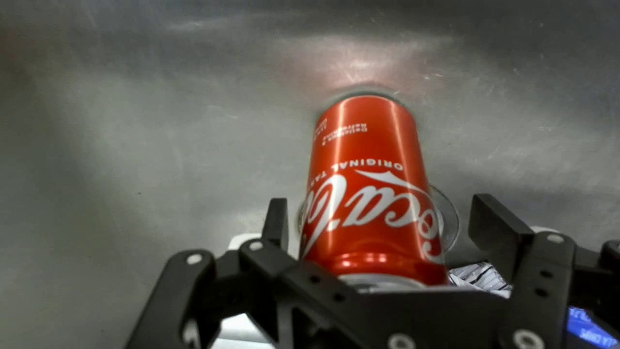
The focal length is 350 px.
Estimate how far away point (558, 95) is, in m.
0.174
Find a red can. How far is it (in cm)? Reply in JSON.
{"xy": [369, 216], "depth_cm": 12.6}
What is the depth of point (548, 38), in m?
0.156
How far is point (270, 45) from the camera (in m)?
0.168
